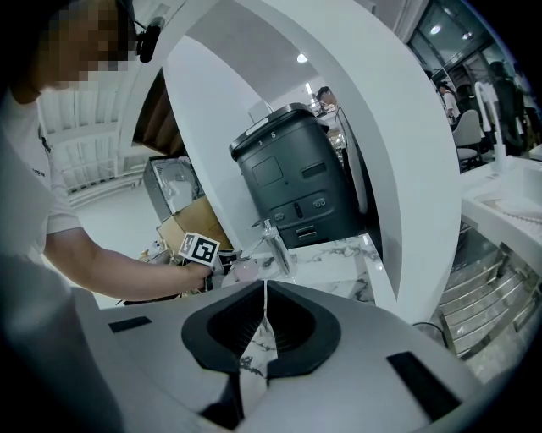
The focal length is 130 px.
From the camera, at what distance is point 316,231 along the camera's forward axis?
647mm

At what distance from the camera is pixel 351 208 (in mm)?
576

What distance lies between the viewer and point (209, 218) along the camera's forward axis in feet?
2.67

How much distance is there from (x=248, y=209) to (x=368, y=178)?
84.5 cm

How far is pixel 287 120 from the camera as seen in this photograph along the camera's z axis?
525mm

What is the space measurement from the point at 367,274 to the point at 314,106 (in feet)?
21.02

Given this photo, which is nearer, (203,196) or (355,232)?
(355,232)

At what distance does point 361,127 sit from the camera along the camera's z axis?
0.988 feet

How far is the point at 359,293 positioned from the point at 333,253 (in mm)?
119

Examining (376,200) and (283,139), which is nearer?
(376,200)

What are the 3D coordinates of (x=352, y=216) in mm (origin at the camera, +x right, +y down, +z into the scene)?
(423, -4, 577)

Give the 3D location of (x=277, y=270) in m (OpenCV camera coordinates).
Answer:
(0.027, 0.168, 0.384)

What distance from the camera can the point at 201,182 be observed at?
0.77 meters

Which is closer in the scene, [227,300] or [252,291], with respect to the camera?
[227,300]

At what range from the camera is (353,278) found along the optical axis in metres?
0.23

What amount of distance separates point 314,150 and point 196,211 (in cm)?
75.9

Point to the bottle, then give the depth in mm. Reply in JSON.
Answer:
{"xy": [245, 271], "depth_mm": 421}

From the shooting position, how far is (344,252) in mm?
296
